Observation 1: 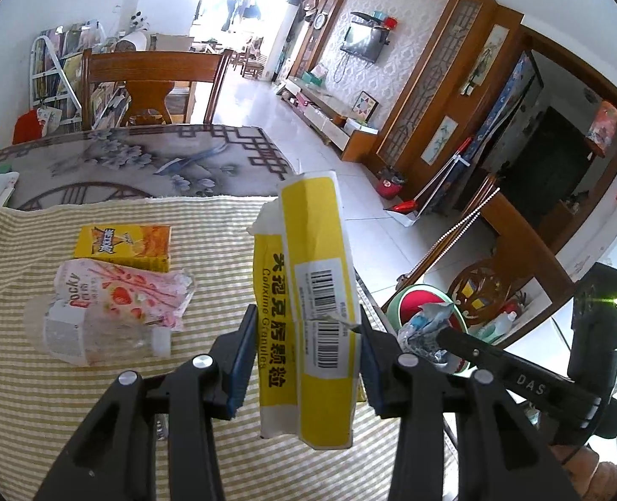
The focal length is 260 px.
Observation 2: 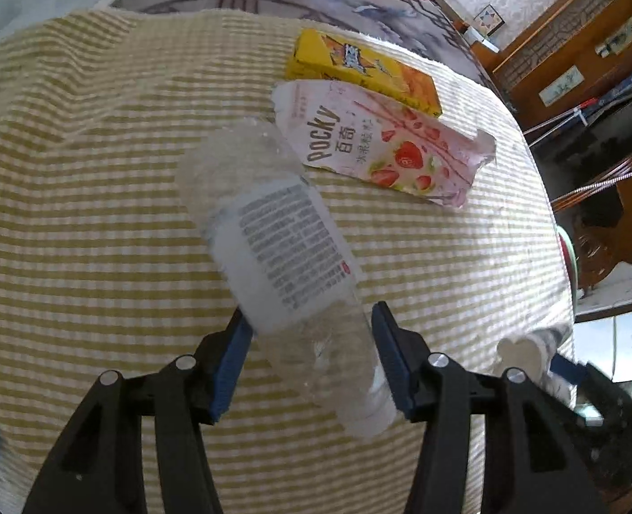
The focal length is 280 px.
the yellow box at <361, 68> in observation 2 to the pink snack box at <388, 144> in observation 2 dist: 3.0 inches
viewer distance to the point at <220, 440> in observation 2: 5.1 inches
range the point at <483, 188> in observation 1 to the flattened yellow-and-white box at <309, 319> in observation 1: 27.1 inches
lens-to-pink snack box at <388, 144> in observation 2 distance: 7.1 inches
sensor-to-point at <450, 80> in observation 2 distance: 11.6 inches
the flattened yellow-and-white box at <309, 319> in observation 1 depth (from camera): 3.8 inches
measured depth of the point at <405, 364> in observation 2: 3.1 inches
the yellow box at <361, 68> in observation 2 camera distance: 7.3 inches
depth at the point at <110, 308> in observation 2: 4.9 inches
